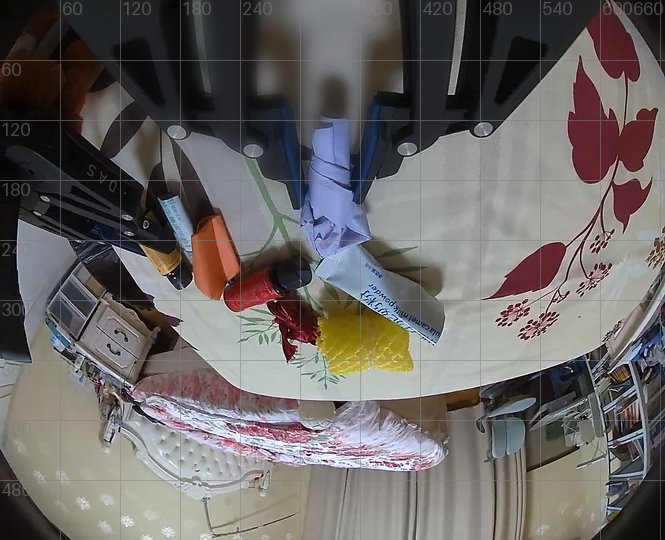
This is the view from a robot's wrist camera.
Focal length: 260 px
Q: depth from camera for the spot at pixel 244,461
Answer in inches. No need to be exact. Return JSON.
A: {"result_in": 77}
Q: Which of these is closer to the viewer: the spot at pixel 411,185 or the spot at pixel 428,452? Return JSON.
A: {"result": "spot at pixel 411,185"}
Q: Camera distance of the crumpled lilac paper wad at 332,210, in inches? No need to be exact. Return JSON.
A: {"result_in": 5}
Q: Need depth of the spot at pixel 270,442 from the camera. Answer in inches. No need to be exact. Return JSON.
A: {"result_in": 35}
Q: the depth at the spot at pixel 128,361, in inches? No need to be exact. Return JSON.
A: {"result_in": 50}
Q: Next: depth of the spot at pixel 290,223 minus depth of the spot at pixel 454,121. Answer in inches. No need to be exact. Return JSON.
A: {"result_in": 3}
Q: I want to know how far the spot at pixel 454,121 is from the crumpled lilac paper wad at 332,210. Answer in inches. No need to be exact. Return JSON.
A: {"result_in": 3}
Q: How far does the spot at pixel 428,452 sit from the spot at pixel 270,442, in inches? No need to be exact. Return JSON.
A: {"result_in": 38}
